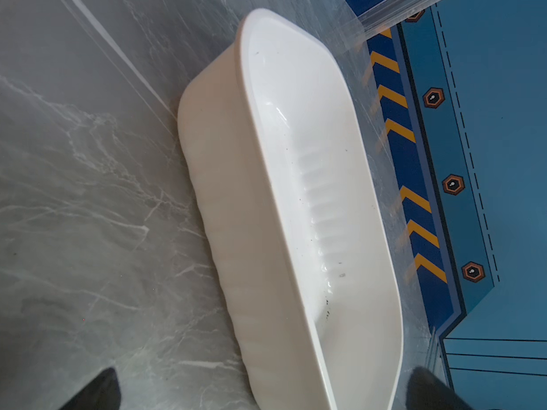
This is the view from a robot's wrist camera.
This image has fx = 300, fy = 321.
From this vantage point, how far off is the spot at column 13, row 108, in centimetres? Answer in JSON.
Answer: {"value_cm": 11.4}
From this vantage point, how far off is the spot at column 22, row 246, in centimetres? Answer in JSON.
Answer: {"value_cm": 10.7}
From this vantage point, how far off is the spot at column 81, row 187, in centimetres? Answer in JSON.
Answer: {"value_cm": 12.8}
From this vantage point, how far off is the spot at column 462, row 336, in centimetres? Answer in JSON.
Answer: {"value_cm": 74.2}
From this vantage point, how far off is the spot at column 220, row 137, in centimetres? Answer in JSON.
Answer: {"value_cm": 14.8}
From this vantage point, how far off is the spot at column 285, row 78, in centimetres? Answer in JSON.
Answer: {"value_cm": 24.1}
